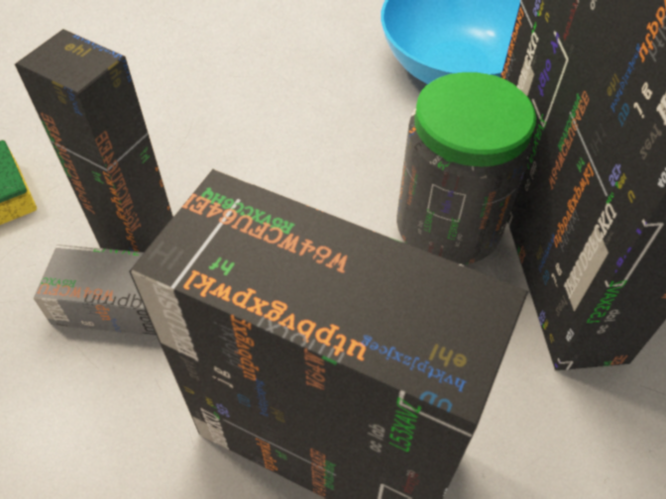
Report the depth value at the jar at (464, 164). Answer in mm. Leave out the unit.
421
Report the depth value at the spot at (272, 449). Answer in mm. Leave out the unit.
381
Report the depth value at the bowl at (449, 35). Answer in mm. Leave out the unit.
666
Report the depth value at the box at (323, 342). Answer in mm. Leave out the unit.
260
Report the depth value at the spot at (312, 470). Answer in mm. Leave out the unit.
375
